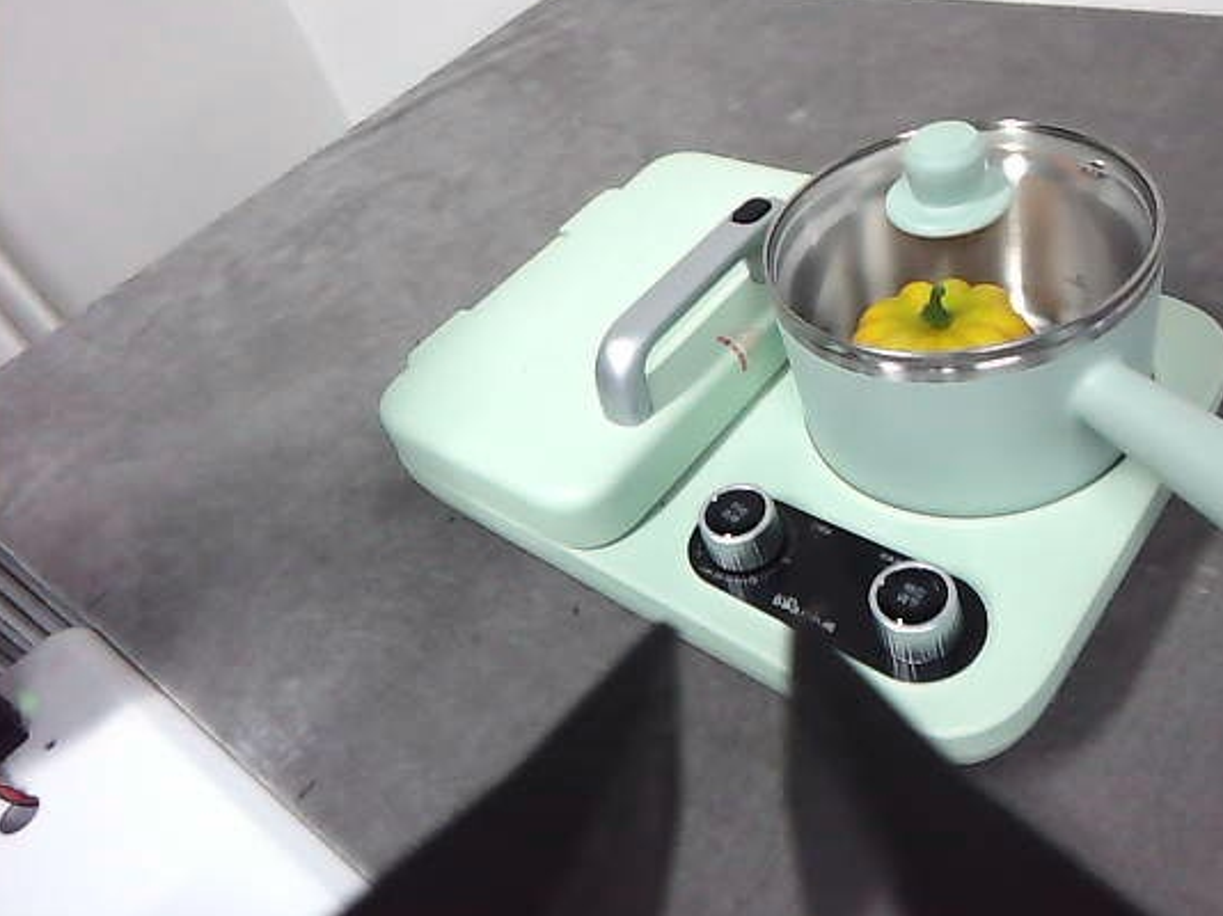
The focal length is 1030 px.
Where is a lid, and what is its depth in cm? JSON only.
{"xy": [1068, 214], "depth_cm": 42.4}
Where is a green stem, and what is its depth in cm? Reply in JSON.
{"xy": [935, 317], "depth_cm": 43.4}
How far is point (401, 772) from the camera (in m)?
0.468
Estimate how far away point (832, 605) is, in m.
0.408
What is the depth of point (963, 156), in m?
0.388
